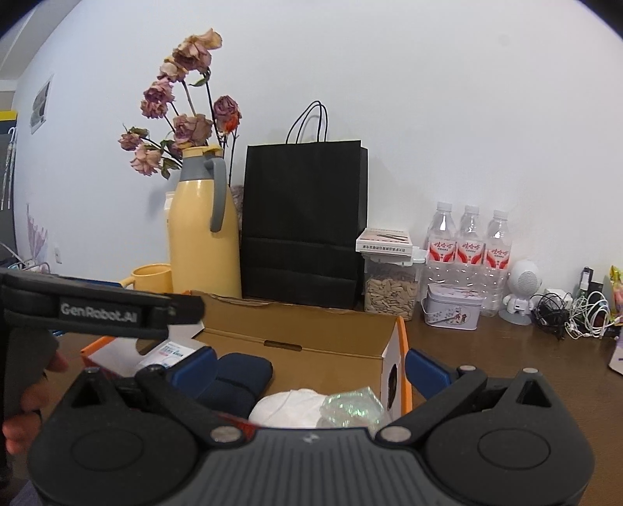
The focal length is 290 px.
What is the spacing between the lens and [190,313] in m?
0.17

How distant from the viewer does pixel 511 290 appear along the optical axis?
52.0 cm

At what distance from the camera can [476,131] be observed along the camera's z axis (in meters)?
0.49

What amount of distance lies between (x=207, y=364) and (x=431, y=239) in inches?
21.01

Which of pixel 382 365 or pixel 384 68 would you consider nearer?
pixel 382 365

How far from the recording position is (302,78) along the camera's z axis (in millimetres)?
571

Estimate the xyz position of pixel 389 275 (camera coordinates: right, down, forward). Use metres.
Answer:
(0.142, -0.010, 0.516)

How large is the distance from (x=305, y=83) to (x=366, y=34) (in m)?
0.20

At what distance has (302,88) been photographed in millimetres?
580

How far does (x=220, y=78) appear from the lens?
628mm

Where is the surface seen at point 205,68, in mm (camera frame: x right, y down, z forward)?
(-186, -368, 377)

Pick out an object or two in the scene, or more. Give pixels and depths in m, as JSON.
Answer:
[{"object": "shiny bag", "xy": [352, 405], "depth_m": 0.227}]

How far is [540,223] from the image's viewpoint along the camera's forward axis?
0.49 metres

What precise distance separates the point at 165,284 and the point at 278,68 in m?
0.58

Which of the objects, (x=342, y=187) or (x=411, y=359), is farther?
(x=342, y=187)

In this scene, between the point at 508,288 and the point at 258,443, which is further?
the point at 508,288

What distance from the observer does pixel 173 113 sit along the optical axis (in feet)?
2.28

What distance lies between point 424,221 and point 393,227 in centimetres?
7.0
